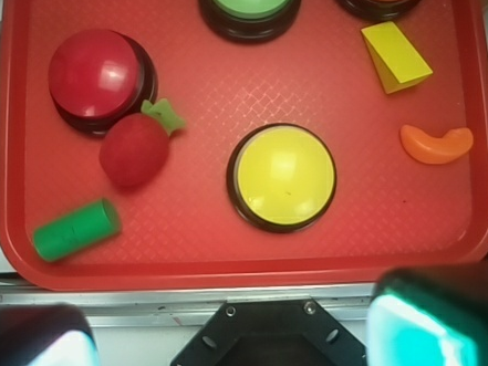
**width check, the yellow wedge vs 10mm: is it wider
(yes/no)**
yes

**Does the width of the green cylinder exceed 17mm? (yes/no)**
yes

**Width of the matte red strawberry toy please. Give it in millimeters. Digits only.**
45

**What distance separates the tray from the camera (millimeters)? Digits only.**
288

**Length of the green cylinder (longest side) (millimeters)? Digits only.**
64

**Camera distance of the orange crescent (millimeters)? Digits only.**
286

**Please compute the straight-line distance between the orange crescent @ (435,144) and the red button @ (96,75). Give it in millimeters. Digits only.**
266

